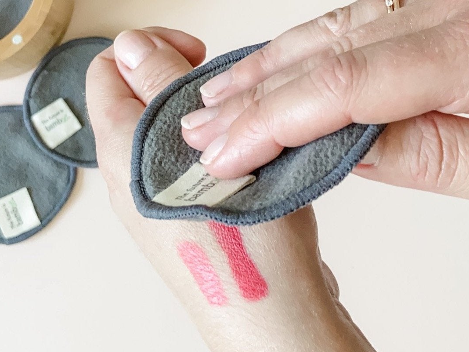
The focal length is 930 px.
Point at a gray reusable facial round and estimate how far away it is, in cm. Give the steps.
Position in the image: (271, 179)
Edge pixels: (132, 149), (350, 171)
Size in pixels = √((350 - 132)² + (171 - 149)²) = 219 px
True size ≈ 6.5 cm
Depth = focal length · true size / size in pixels = 930 · 6.5 / 219 = 27.6 cm
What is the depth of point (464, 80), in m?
0.267
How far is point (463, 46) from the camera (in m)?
0.267
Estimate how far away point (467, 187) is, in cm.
28.8
